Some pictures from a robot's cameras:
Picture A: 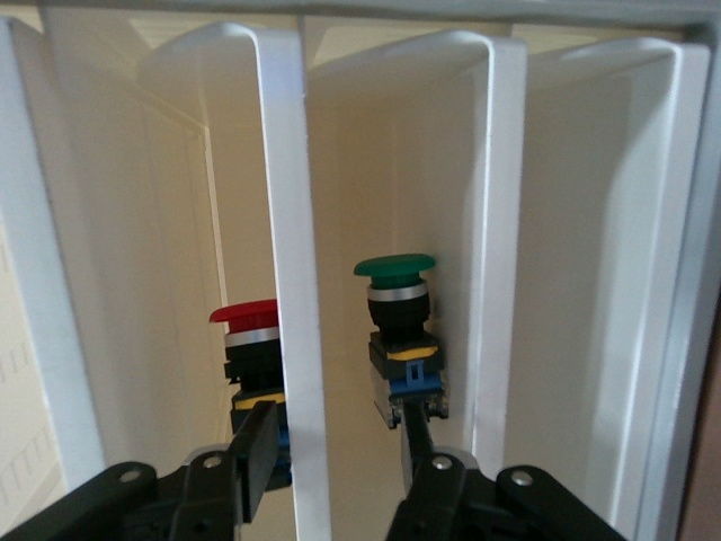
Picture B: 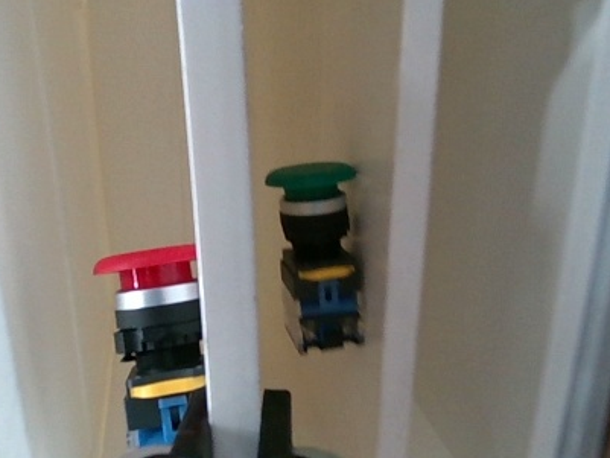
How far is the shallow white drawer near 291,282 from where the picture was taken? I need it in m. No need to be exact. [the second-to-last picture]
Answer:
0.12 meters.
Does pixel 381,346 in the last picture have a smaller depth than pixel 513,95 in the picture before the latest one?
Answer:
No.
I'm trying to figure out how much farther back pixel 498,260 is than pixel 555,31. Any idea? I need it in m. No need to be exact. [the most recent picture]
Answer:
0.05 meters.
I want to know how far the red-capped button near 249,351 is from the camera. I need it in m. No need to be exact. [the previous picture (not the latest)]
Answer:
0.19 meters.
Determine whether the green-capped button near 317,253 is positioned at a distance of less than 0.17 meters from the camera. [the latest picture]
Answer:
No.
